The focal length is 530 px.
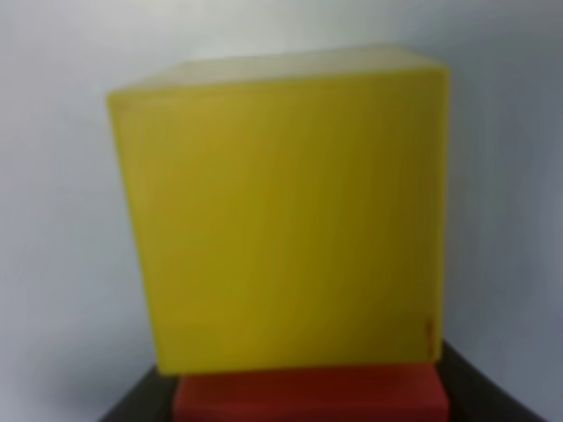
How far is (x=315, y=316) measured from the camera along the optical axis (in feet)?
0.29

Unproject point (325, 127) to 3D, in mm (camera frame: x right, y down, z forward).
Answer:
(7, -13, 79)

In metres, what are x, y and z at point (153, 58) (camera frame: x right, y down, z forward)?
(-0.029, -0.036, 0.123)

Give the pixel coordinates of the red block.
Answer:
[308,396]

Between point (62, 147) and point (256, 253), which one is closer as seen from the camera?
point (256, 253)

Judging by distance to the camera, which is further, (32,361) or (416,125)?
(32,361)

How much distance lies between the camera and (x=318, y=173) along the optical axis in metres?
0.08

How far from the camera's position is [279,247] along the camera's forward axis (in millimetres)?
85

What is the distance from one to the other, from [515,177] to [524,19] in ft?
0.12

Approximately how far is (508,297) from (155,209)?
101mm

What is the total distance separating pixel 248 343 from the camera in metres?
0.09

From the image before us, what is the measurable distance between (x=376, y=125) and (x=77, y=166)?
0.266ft

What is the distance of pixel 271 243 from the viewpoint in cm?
8.5

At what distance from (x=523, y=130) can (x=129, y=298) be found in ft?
0.35

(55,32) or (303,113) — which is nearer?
(303,113)

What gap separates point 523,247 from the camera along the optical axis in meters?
0.14

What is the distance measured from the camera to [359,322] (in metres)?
0.09

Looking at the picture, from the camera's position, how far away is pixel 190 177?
0.08 metres
